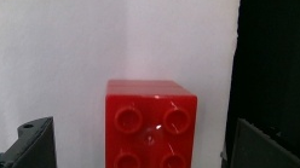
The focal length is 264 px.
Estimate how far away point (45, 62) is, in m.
0.122
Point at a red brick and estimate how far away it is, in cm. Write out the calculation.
Position in the image: (150, 128)
Endpoints: (105, 128), (194, 128)
Size in the image = 194 - 105 = 89 px
Actual size ≈ 3.0 cm
Depth = focal length * actual size / size in the image = 264 * 3.0 / 89 = 8.9 cm
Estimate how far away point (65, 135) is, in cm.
13.1
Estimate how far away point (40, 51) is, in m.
0.121
